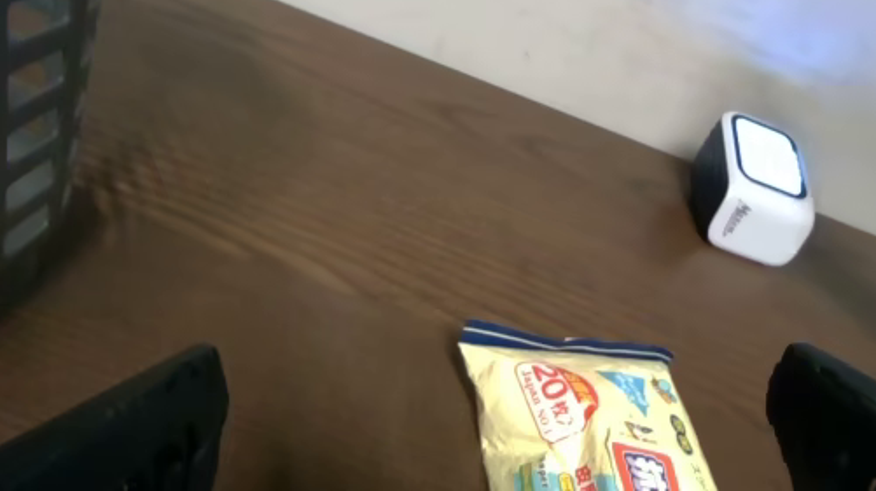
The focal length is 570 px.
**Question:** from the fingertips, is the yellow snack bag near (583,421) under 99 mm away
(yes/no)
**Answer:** No

